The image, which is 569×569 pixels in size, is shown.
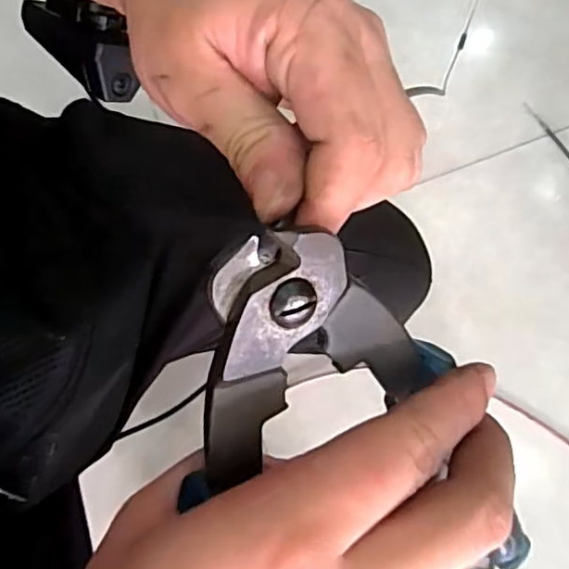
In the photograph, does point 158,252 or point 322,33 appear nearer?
point 322,33

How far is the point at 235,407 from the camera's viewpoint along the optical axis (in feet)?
0.571

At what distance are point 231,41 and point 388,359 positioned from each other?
10.7 cm

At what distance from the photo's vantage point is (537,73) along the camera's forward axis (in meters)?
0.755

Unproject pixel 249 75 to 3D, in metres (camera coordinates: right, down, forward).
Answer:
(-0.011, -0.064, 0.184)

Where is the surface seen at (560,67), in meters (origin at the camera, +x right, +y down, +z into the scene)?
(0.349, -0.276, 0.752)

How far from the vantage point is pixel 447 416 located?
0.178 m

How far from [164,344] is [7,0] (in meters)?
0.766

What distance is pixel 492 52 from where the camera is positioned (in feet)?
2.503

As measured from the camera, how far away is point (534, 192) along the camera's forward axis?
73.1 cm

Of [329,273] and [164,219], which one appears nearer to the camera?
[329,273]

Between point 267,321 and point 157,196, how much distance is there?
32.0 centimetres

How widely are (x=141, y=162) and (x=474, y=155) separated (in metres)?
0.444

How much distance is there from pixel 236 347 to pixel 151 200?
1.039 ft

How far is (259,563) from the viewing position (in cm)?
15.1

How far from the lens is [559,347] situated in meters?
0.698

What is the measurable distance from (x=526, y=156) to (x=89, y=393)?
58.7 cm

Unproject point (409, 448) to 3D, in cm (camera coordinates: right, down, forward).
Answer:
(3.3, 4.3, 16.9)

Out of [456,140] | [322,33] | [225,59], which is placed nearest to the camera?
[322,33]

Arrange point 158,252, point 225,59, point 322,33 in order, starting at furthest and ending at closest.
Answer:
point 158,252 → point 225,59 → point 322,33

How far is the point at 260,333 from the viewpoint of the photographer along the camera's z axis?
16.4 centimetres

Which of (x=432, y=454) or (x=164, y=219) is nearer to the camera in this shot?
(x=432, y=454)

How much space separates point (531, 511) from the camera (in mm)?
686
